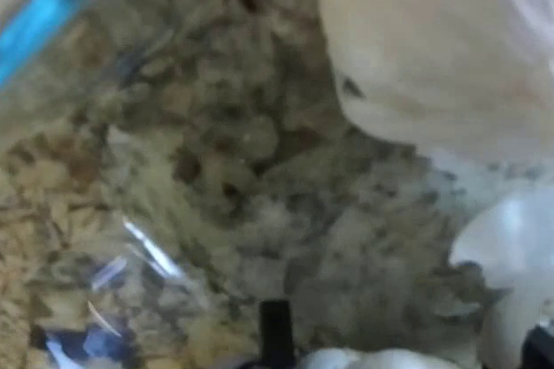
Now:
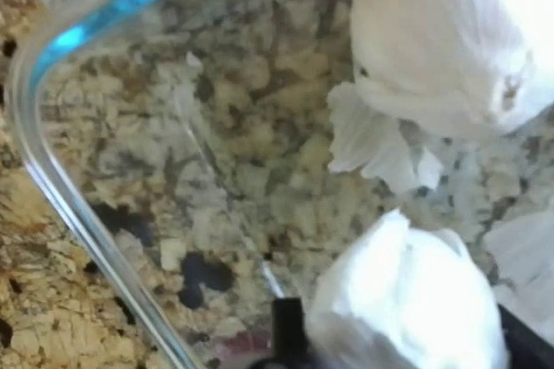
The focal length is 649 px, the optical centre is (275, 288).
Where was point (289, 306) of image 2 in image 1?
on the gripper
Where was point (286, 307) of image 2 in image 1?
on the gripper
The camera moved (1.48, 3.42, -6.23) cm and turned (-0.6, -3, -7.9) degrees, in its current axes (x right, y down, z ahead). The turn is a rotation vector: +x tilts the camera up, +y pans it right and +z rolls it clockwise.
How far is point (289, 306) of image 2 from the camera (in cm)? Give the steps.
Match in image 1: it moves with the camera, so can't triangulate
Depth ≈ 15.7 cm
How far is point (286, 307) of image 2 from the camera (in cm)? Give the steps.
Match in image 1: it moves with the camera, so can't triangulate
Depth ≈ 15.6 cm
